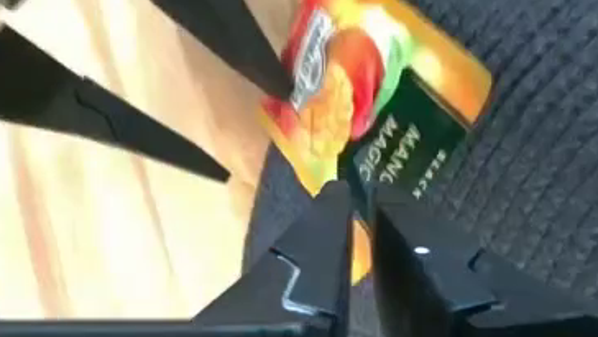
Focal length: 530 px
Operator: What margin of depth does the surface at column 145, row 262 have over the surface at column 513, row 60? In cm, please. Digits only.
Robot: 10.9
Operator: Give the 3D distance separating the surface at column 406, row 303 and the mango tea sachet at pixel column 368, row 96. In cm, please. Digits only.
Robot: 7.7
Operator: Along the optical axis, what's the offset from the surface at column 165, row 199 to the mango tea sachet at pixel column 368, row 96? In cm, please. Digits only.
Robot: -8.0
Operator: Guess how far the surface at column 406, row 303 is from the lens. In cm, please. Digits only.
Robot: 8.0
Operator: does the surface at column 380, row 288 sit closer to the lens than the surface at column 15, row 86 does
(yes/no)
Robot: yes
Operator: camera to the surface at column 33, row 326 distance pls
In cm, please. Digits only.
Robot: 3.8
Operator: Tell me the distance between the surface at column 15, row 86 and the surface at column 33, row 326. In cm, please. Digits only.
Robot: 10.7
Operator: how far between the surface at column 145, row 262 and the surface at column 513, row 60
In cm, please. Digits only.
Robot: 17.5
